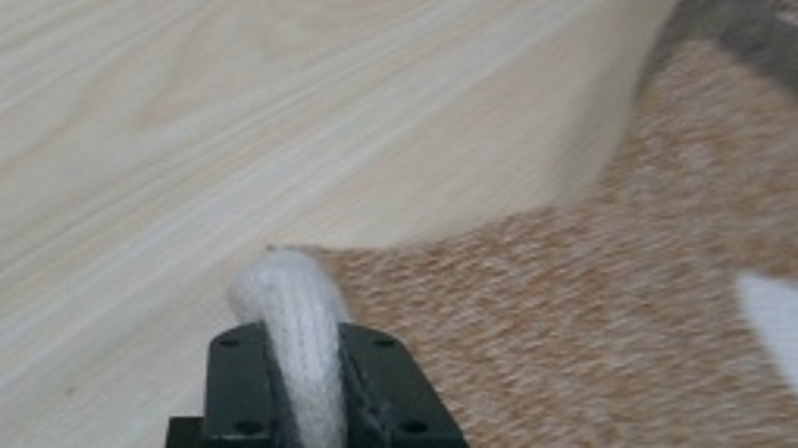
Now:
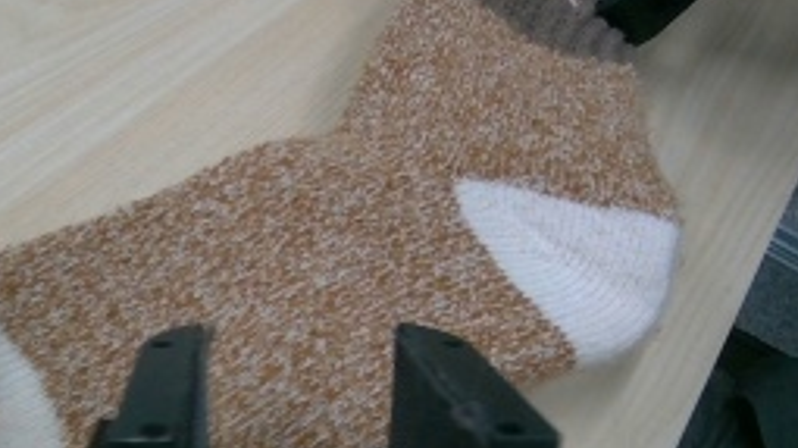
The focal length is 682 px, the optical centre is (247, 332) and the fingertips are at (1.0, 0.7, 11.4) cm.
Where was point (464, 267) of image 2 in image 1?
[748, 369]
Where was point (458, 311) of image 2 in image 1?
[743, 416]
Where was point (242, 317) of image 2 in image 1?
[538, 386]
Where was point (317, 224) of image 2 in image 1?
[608, 301]
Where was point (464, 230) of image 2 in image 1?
[746, 329]
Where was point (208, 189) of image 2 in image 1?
[497, 247]
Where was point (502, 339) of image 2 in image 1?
out of view
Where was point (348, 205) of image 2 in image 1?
[639, 286]
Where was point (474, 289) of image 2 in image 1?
[758, 394]
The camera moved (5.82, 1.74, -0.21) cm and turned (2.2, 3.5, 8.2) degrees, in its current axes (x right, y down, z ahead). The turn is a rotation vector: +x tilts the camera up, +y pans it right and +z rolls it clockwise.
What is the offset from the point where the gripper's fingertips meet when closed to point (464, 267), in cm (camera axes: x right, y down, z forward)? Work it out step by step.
In image 1: (748, 369)
Lens distortion: small
Corrected for the turn = (748, 369) rotated by (-2.2, -3.5, -8.2) degrees = (689, 327)
Disparity in x = 689 − 464 = 225 px
Pixels from centre = 689 − 247 = 442 px
Depth = (focal length × move right − pixels from centre × move ahead) ÷ disparity = (682 × 5.82 − 442 × (-0.21)) ÷ 225 = (3969.24 − (-92.82)) ÷ 225 = 4062.06 ÷ 225 = 18.1 cm
Right of the camera = (x − centre x) × depth ÷ focal length = (464 − 247) × 18.1 ÷ 682 = 5.8 cm
Down from the camera = (y − centre y) × depth ÷ focal length = (267 − 332) × 18.1 ÷ 682 = -1.7 cm
From the fingertips = (right, down, depth) − fingertips = (5.8, -1.7, 18.1) − (1.0, 0.7, 11.4) = (4.8, -2.4, 6.7) cm
Would the fingertips close on that exact spot? no
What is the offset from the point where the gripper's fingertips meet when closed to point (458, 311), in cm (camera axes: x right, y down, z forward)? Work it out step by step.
In image 1: (743, 416)
Lens distortion: small
Corrected for the turn = (743, 416) rotated by (-2.2, -3.5, -8.2) degrees = (692, 372)
Disparity in x = 692 − 458 = 234 px
Pixels from centre = 692 − 247 = 445 px
Depth = (focal length × move right − pixels from centre × move ahead) ÷ disparity = (682 × 5.82 − 445 × (-0.21)) ÷ 234 = (3969.24 − (-93.45)) ÷ 234 = 4062.69 ÷ 234 = 17.4 cm
Right of the camera = (x − centre x) × depth ÷ focal length = (458 − 247) × 17.4 ÷ 682 = 5.4 cm
Down from the camera = (y − centre y) × depth ÷ focal length = (311 − 332) × 17.4 ÷ 682 = -0.5 cm
From the fingertips = (right, down, depth) − fingertips = (5.4, -0.5, 17.4) − (1.0, 0.7, 11.4) = (4.4, -1.2, 6.0) cm
Would the fingertips close on that exact spot? no
